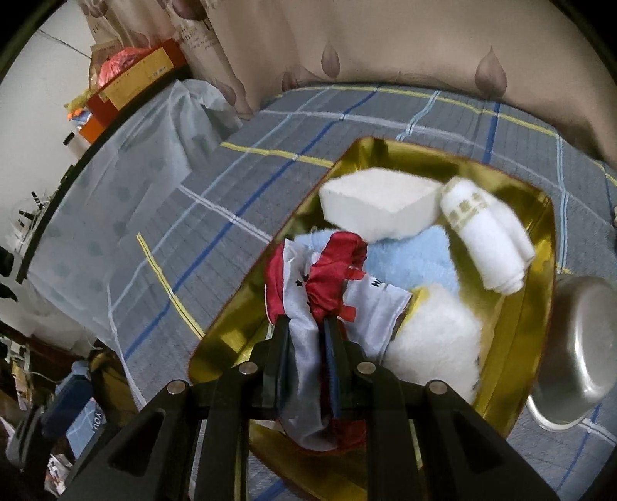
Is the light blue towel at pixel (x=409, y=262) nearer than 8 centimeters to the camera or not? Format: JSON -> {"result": false}
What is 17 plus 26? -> 17 plus 26 is 43.
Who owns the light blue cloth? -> I can't tell from the photo.
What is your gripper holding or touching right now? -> My gripper appears to be touching a bundle of red and grey cloth.
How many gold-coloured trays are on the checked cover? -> Just one.
